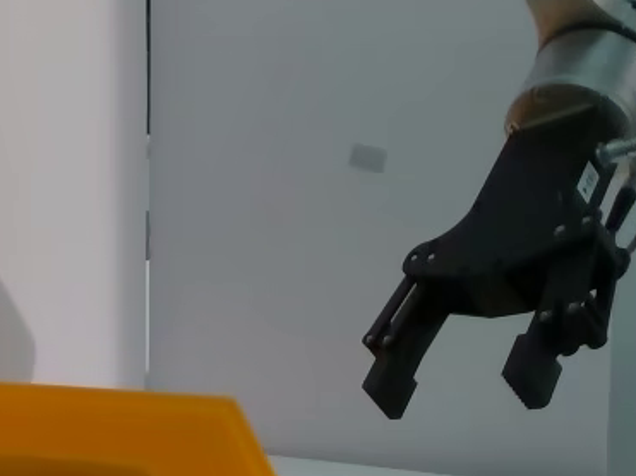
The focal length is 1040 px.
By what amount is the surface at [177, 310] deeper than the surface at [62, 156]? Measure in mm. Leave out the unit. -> 148
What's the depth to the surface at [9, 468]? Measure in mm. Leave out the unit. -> 468
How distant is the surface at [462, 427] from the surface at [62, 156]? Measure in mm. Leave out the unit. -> 402
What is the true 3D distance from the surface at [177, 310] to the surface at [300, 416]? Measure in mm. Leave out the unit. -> 149
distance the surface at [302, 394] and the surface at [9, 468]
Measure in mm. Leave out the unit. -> 477
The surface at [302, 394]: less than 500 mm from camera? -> No.
